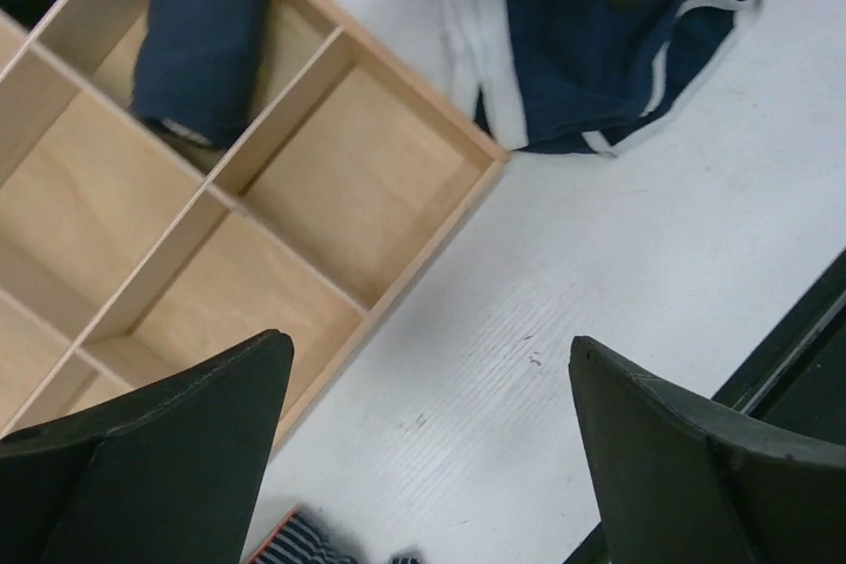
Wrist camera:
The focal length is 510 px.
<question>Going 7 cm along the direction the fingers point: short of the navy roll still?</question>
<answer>yes</answer>
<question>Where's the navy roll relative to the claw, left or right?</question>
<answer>left</answer>
